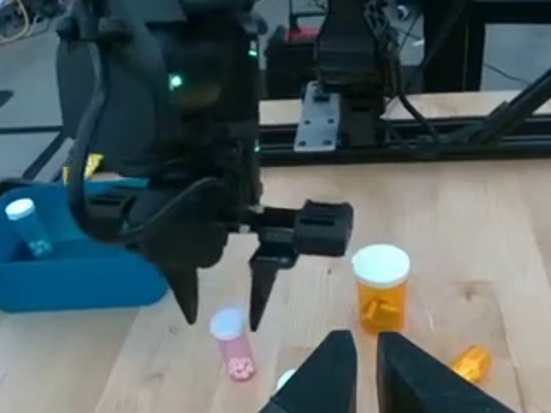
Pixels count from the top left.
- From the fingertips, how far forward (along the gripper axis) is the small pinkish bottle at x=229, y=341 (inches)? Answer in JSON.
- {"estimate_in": 10.7}
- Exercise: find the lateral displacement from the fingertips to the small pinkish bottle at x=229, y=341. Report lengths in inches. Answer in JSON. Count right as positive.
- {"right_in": -2.9}
